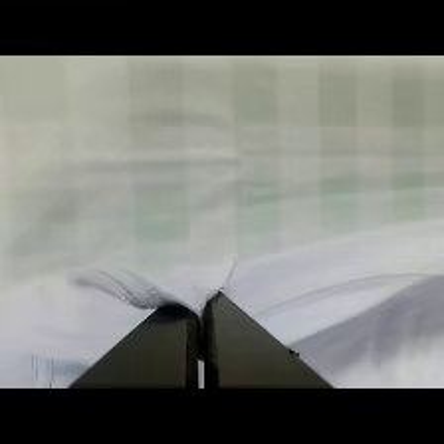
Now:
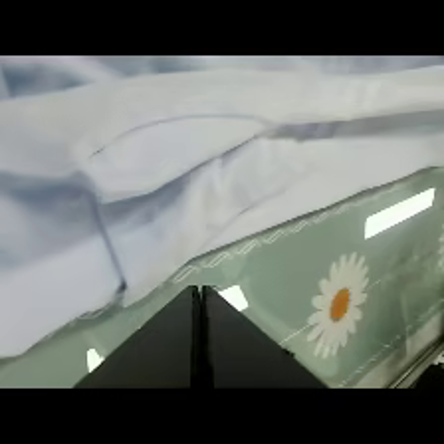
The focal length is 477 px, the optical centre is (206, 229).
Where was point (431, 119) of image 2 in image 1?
out of view
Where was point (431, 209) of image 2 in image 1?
out of view
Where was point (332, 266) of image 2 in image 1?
out of view
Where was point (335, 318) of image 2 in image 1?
out of view
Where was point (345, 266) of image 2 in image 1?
out of view
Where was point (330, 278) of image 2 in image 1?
out of view
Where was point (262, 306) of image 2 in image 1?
out of view
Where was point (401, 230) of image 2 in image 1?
out of view
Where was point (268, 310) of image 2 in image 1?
out of view
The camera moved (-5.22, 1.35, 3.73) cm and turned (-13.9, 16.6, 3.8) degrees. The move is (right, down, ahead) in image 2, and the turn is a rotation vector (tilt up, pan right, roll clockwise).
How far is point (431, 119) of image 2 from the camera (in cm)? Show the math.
In image 1: out of view, so can't triangulate
Estimated depth: about 55.5 cm
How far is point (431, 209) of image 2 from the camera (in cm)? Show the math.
In image 1: out of view, so can't triangulate
Estimated depth: about 62.4 cm
